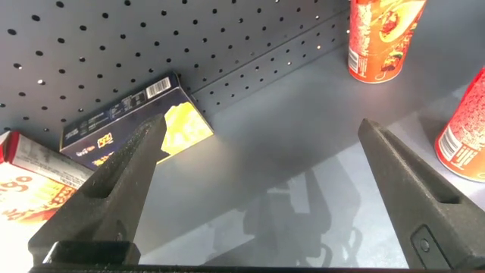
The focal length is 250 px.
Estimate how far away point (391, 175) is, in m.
0.098
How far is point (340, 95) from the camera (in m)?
0.348
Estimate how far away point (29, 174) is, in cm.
27.9
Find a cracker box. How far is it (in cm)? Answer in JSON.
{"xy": [95, 136], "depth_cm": 29.6}
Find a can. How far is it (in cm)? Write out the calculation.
Position in the image: (384, 19)
Edges: (349, 39), (410, 42)
Apparent size = sqrt((410 - 349)**2 + (42 - 39)**2) = 61 px
Actual size ~ 6.9 cm
Depth = focal length * actual size / apparent size = 250 * 6.9 / 61 = 28.3 cm
